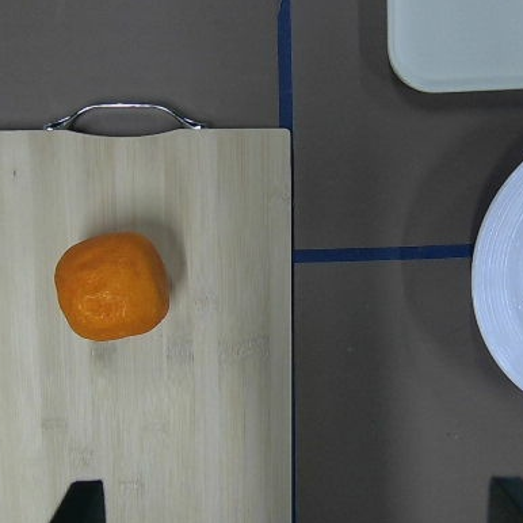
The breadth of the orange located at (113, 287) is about 0.07 metres.
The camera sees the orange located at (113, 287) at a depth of 0.41 metres.
